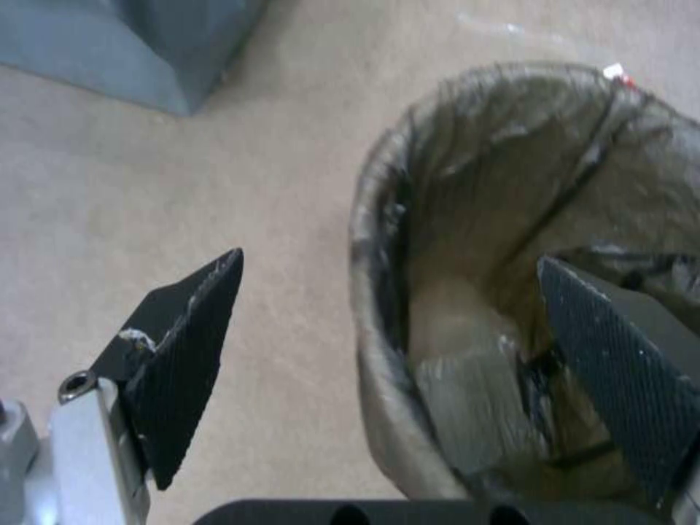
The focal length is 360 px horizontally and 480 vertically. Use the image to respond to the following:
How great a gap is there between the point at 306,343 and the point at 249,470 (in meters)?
0.126

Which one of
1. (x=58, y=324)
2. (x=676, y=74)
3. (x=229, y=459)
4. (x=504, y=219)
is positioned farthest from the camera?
(x=676, y=74)

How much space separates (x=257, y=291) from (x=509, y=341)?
0.328m

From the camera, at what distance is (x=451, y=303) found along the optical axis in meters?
0.436

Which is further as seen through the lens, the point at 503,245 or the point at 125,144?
the point at 125,144

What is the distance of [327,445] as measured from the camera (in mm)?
401

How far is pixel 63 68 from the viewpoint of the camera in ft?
2.084

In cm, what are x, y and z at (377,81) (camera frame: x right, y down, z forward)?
(4.9, -25.7, 65.3)

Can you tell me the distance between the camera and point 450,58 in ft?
2.205

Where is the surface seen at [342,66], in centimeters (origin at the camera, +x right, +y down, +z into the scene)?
(-1.5, -28.7, 67.6)

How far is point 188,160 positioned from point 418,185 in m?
0.464

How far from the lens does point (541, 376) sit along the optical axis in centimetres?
42.3

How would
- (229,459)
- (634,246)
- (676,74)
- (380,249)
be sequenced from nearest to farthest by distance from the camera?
(380,249), (634,246), (229,459), (676,74)

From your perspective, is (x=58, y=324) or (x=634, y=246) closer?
(x=634, y=246)

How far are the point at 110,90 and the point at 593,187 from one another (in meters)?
0.740

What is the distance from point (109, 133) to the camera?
2.013 ft

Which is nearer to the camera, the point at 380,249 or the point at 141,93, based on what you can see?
the point at 380,249

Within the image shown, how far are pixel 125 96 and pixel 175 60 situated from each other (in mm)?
194

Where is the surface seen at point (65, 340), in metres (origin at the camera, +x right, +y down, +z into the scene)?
(-0.365, 0.067, 0.458)

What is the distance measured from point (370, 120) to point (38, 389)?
0.541 metres

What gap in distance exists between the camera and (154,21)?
46.1 centimetres

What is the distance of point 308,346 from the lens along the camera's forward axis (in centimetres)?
45.1

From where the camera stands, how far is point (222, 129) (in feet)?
2.018
